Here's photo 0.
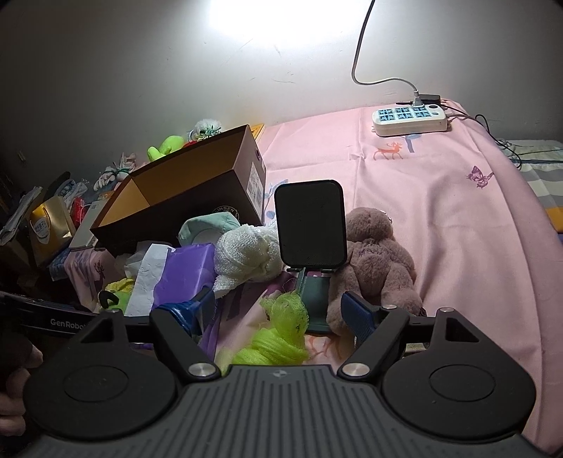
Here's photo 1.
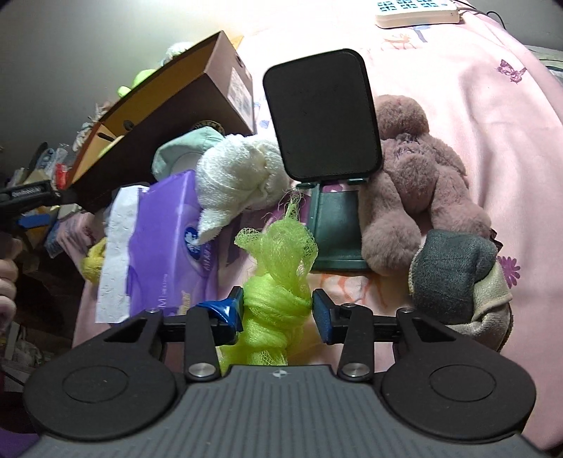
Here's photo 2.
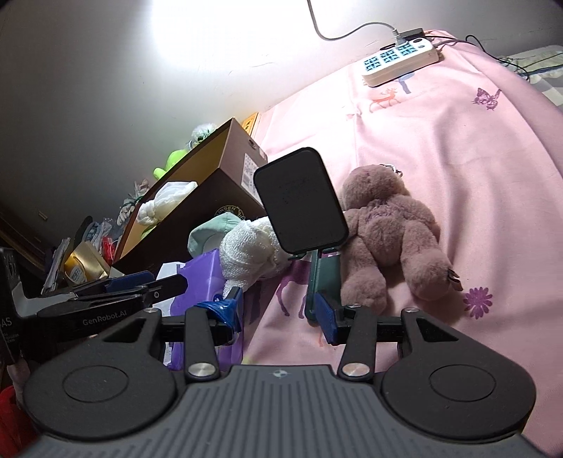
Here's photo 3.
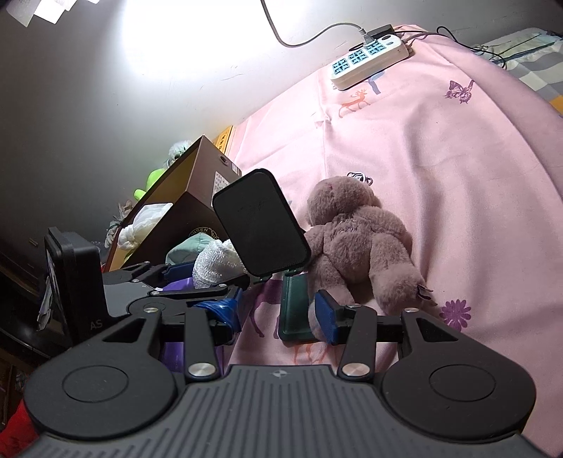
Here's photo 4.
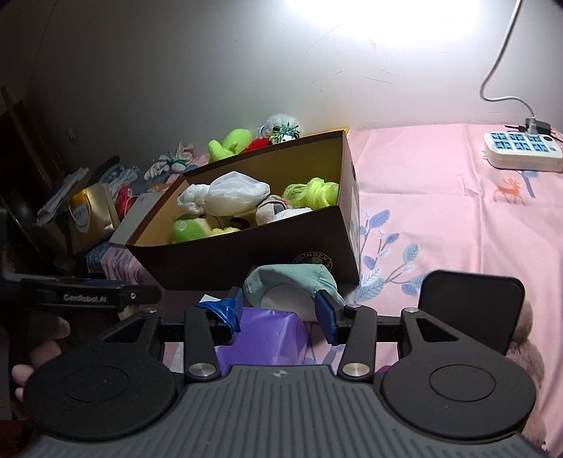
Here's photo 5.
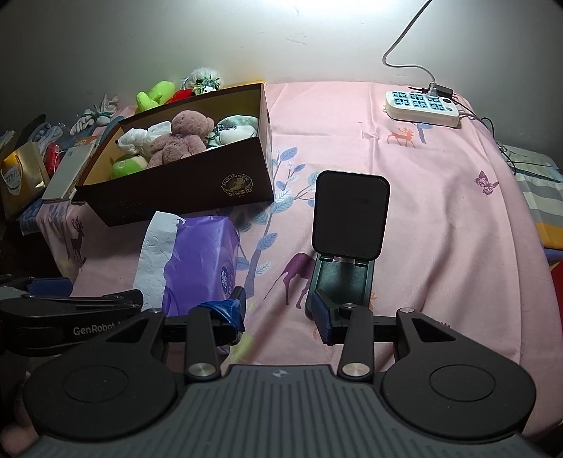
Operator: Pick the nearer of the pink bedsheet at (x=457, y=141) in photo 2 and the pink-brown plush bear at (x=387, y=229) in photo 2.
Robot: The pink-brown plush bear.
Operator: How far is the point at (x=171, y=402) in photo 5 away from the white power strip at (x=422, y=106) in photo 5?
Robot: 24.3 inches.
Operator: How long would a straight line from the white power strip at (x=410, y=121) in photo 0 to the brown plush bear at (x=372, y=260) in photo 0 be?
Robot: 15.2 inches.
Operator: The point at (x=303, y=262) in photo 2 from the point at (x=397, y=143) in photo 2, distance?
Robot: 8.0 inches.
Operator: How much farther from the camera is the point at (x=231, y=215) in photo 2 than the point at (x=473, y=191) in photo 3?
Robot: 6.1 inches.
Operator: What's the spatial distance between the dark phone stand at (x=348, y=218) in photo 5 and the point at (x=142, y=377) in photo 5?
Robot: 8.9 inches.
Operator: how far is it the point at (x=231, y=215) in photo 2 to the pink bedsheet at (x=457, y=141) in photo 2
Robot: 12.1 inches.
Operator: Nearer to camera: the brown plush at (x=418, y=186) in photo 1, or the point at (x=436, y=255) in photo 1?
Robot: The point at (x=436, y=255) in photo 1.
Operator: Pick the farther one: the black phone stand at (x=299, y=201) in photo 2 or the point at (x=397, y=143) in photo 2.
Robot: The point at (x=397, y=143) in photo 2.
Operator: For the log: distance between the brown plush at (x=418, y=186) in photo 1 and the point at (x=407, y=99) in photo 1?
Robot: 3.4 inches.
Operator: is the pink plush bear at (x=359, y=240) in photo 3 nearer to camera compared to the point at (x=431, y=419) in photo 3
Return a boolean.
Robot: False
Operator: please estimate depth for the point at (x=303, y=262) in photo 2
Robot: 11.6 inches.
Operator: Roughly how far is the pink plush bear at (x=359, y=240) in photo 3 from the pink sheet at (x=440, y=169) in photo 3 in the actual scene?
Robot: 4.8 inches.
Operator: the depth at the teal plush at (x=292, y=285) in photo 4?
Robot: 9.7 inches.
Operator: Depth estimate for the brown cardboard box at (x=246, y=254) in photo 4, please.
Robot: 11.2 inches.
